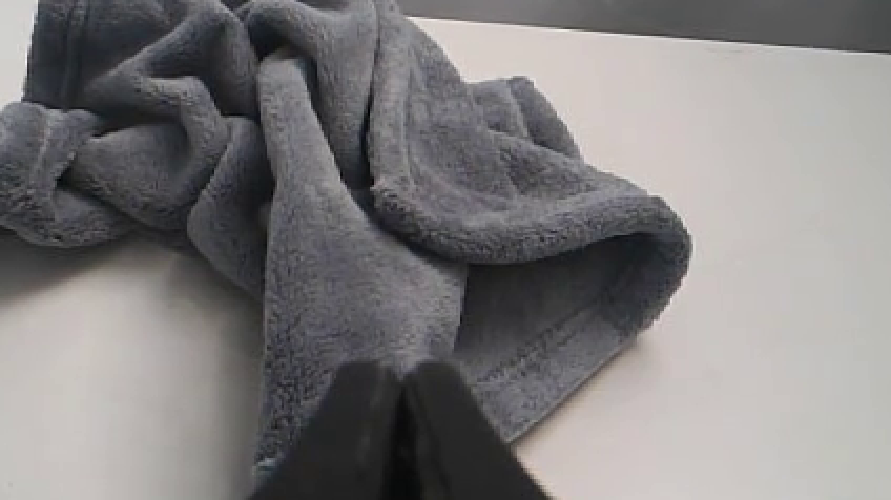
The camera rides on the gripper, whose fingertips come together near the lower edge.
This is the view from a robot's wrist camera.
Looking down the gripper's axis, the fingertips are behind the towel at (x=303, y=118) by 7.7in.
